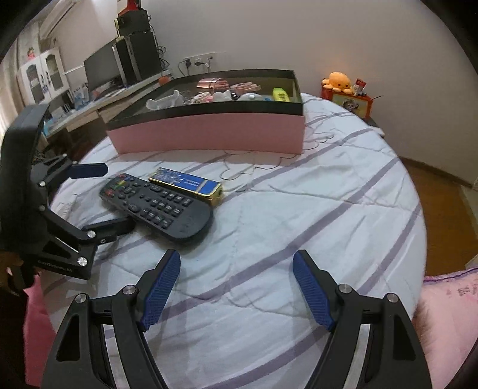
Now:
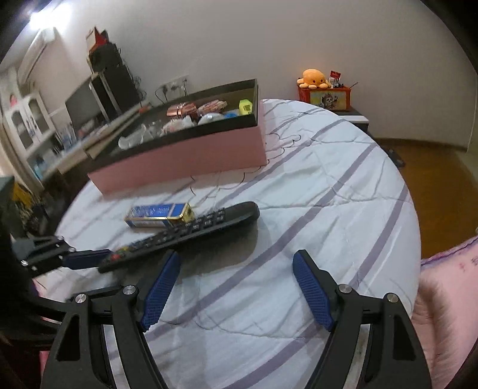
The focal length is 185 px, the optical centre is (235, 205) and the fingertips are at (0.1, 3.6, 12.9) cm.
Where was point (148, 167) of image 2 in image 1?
[179, 132]
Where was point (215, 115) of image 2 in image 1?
[257, 96]
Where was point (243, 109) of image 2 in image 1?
[278, 97]
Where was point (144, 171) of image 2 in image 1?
[173, 136]
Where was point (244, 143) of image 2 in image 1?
[284, 128]
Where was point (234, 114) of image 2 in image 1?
[267, 99]
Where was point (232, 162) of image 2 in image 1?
[270, 144]
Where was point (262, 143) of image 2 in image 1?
[303, 132]
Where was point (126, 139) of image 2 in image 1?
[155, 101]
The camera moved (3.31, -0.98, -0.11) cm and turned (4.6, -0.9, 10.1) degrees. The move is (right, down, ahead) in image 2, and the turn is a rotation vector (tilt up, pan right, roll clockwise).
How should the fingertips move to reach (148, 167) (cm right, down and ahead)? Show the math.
In image 1: (179, 132)
Lens distortion: too large to triangulate
Depth by eye ≈ 21.2 cm
Right of the camera ≈ -11.0 cm
Down from the camera ≈ -4.8 cm
From the fingertips = (right, down, depth) - fingertips = (-11.0, -4.8, 21.2) - (0.1, 3.6, 12.9) = (-11.1, -8.4, 8.3) cm
Between the fingers? no
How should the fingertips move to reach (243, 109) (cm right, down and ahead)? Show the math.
In image 1: (278, 97)
Lens distortion: too large to triangulate
Depth by eye ≈ 29.2 cm
Right of the camera ≈ 1.4 cm
Down from the camera ≈ -16.7 cm
From the fingertips = (right, down, depth) - fingertips = (1.4, -16.7, 29.2) - (0.1, 3.6, 12.9) = (1.3, -20.3, 16.3) cm
Between the fingers? no
